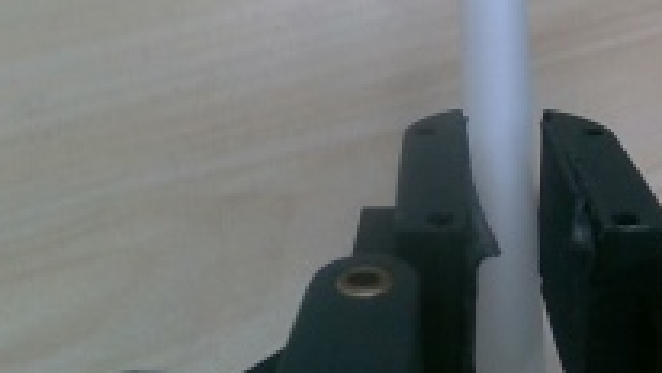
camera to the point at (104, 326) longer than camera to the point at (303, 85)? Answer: no
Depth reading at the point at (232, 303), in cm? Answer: I'd estimate 14.5 centimetres.
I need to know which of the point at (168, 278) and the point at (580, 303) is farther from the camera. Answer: I'd go with the point at (168, 278).
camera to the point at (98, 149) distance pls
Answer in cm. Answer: Its depth is about 16.5 centimetres.
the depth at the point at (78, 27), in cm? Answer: Depth: 18.5 centimetres.
